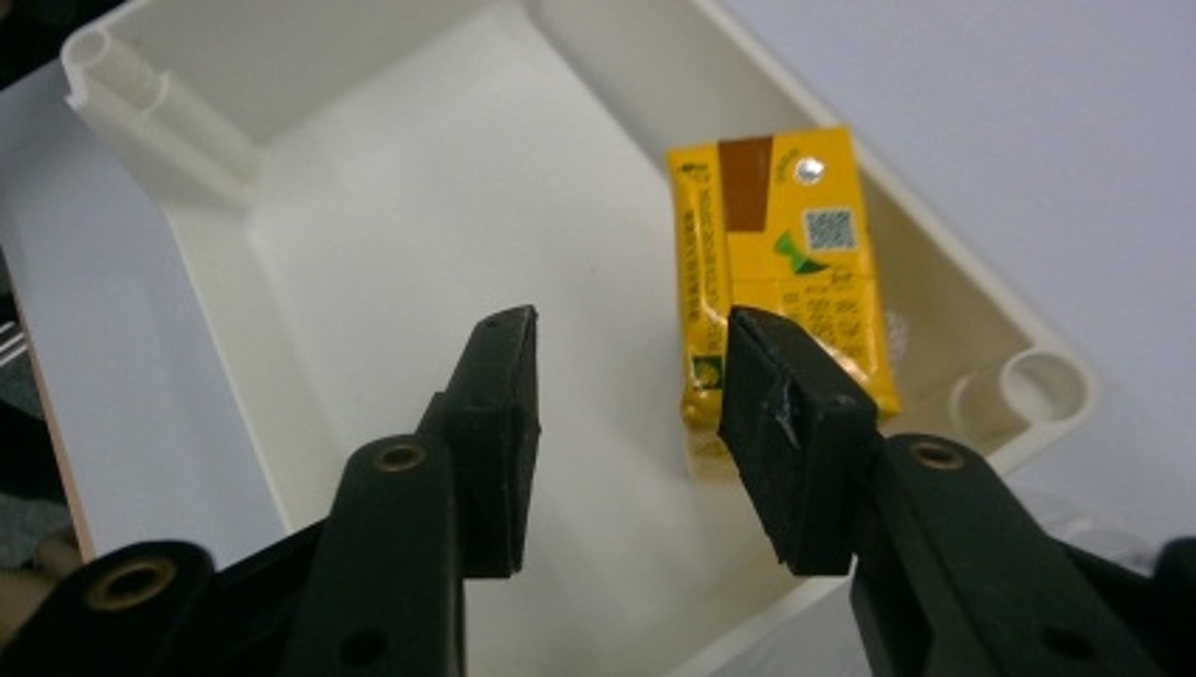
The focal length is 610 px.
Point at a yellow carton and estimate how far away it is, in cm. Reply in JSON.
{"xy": [774, 241], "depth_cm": 13.1}
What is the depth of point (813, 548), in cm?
8.1
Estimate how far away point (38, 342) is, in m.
0.289
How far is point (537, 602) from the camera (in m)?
0.210
